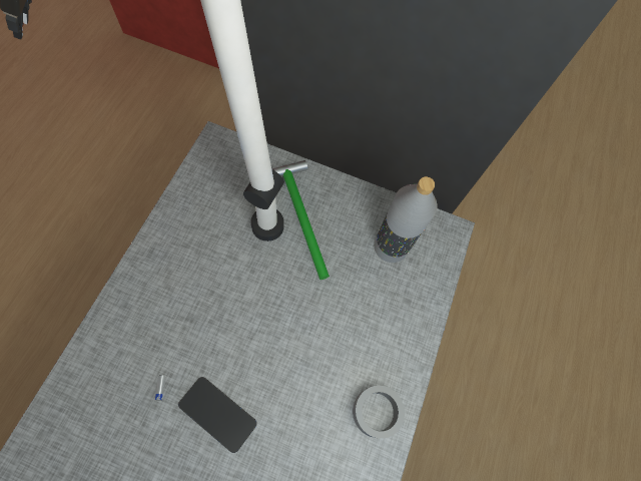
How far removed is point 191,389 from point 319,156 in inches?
37.09

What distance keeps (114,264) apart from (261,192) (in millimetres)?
1039

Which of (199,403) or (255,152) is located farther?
(199,403)

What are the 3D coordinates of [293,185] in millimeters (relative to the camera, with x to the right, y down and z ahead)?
(-68, -139, 1126)

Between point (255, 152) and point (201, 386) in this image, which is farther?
point (201, 386)

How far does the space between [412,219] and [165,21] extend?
5.331ft

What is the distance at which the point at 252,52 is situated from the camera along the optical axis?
1.263 metres

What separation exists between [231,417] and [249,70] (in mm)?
685

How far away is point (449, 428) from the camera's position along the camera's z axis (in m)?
1.525

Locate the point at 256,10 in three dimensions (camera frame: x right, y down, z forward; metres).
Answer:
(-0.162, -0.585, 1.125)

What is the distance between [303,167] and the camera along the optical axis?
1153mm

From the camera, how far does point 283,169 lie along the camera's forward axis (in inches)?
44.95

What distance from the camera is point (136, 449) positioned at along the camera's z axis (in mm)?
898

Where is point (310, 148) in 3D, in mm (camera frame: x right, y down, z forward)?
(-34, -327, 1575)

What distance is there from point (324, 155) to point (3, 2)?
1019 millimetres

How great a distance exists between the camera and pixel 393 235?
0.962 meters

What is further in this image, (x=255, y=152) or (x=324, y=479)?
(x=324, y=479)

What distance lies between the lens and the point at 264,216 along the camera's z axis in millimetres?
998

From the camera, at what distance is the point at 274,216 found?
1.024 m

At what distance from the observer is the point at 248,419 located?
92.5cm

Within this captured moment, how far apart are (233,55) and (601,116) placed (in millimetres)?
2137
